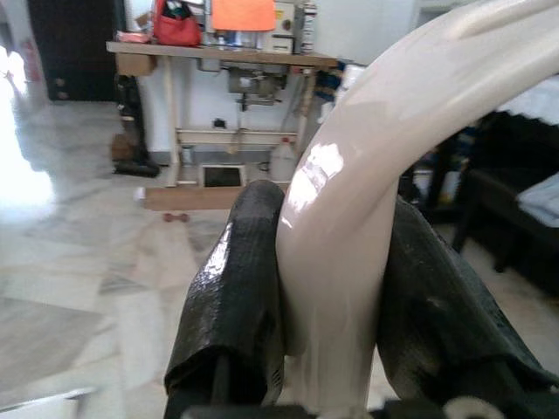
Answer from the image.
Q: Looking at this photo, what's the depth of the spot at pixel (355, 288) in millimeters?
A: 62 mm, roughly.
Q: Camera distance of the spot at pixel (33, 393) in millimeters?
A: It's 846 mm away.
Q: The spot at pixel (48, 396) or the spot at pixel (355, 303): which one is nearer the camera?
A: The spot at pixel (355, 303), by the look of it.
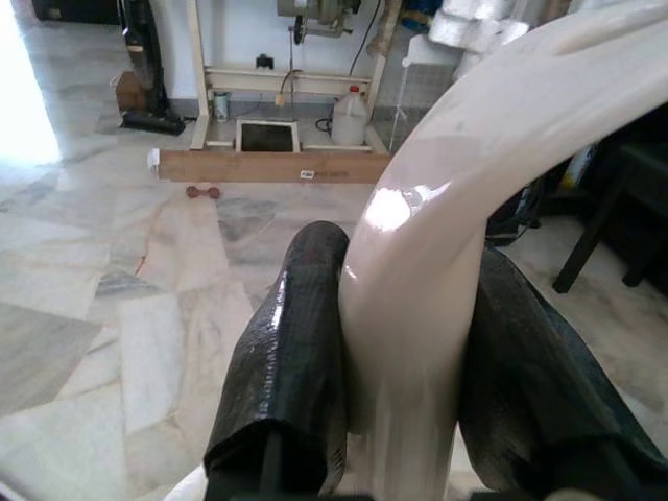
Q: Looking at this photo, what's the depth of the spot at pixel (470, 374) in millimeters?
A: 65 mm, roughly.
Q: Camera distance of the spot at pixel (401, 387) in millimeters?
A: It's 66 mm away.
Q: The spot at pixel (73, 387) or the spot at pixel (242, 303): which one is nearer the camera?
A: The spot at pixel (73, 387), by the look of it.
